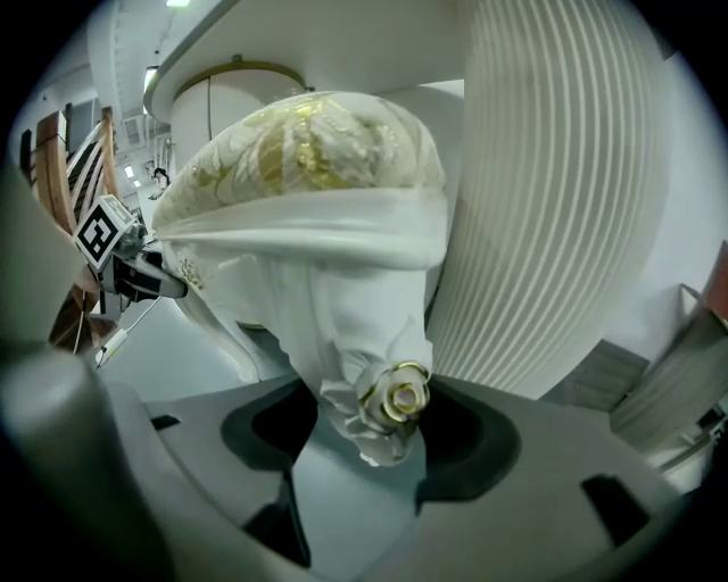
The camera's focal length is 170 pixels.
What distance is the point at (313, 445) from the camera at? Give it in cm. 26.4 cm
